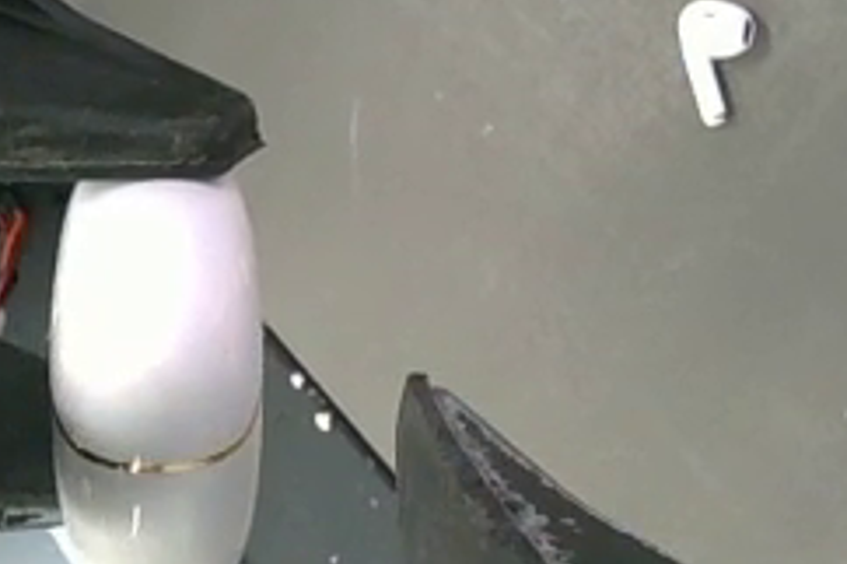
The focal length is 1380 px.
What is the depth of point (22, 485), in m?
0.174
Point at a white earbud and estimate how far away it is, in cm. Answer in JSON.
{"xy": [719, 29], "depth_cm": 35.2}
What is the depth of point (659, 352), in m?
0.366
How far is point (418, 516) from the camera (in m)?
0.133
